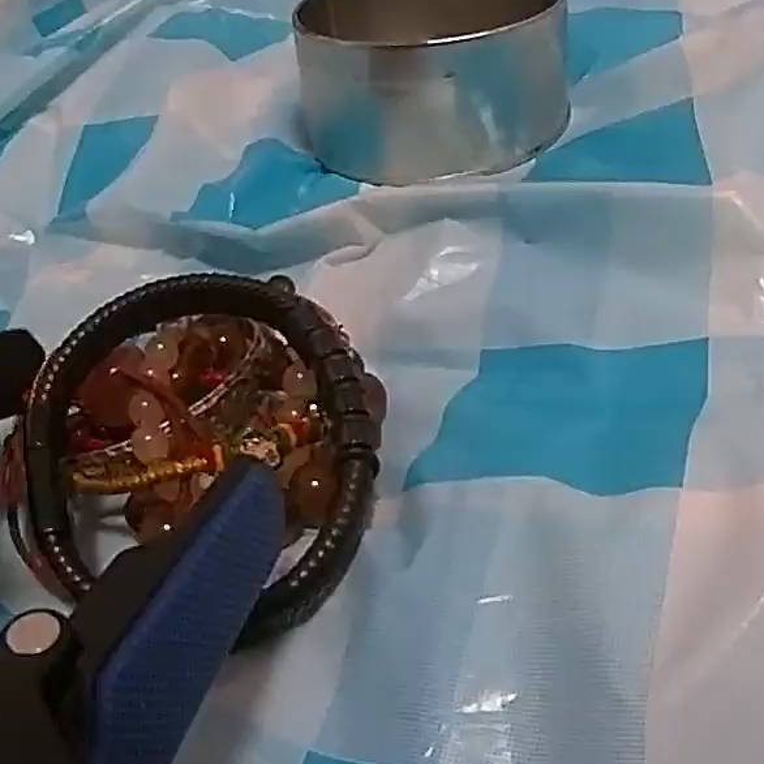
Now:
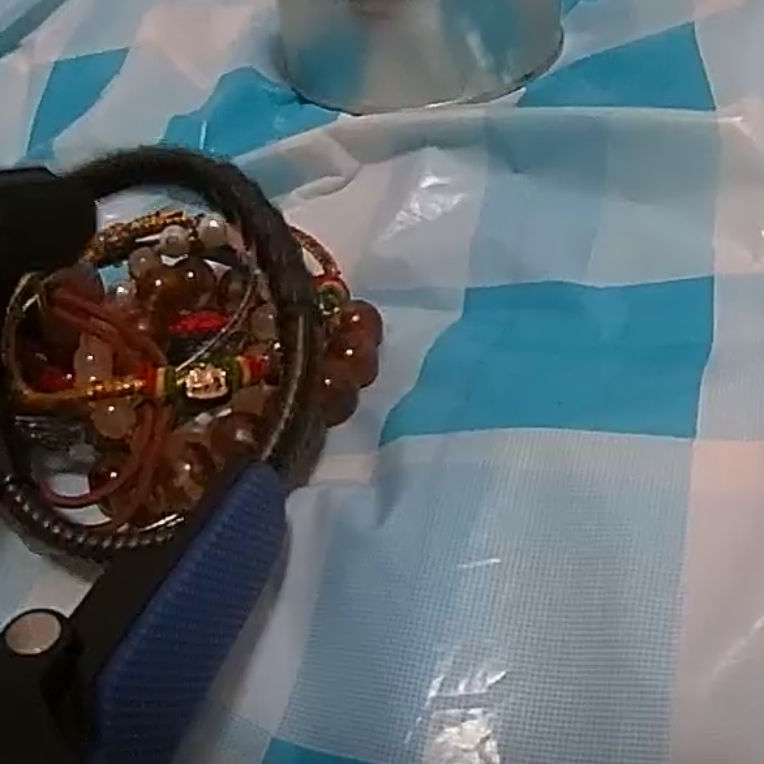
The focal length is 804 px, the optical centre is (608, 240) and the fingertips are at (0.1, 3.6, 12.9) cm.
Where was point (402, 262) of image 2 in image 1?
[422, 324]
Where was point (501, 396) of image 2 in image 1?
[512, 449]
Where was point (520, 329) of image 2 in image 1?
[529, 388]
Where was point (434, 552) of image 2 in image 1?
[453, 589]
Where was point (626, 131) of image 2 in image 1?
[628, 204]
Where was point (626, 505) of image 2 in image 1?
[619, 545]
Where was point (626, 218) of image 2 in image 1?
[628, 285]
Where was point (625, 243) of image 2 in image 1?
[626, 308]
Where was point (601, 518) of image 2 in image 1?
[597, 558]
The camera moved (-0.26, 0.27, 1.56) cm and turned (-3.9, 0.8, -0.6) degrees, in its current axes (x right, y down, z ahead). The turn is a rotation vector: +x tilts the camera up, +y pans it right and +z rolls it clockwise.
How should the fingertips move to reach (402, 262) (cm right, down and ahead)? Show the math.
Match in image 1: (422, 324)
Lens distortion: small
Without the rotation = (422, 324) rotated by (3.9, -0.8, 0.6) degrees = (410, 267)
Parallax in x = 410 - 402 = 8 px, too small to triangulate
Estimated depth ≈ 18.5 cm
Right of the camera ≈ -4.9 cm
Down from the camera ≈ 0.5 cm
From the fingertips = (right, down, depth) - fingertips = (-4.9, 0.5, 18.5) - (0.1, 3.6, 12.9) = (-5.0, -3.1, 5.6) cm
Between the fingers? no
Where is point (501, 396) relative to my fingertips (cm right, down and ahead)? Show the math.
Match in image 1: (512, 449)
Lens distortion: small
Without the rotation = (512, 449) rotated by (3.9, -0.8, 0.6) degrees = (500, 391)
Parallax in y = 391 - 396 = -5 px, too small to triangulate
Estimated depth ≈ 13.9 cm
Right of the camera = (x - centre x) * depth / focal length = (501 - 608) * 13.9 / 804 = -1.8 cm
Down from the camera = (y - centre y) * depth / focal length = (396 - 240) * 13.9 / 804 = 2.7 cm
From the fingertips = (right, down, depth) - fingertips = (-1.8, 2.7, 13.9) - (0.1, 3.6, 12.9) = (-1.9, -0.9, 1.0) cm
Between the fingers? maybe
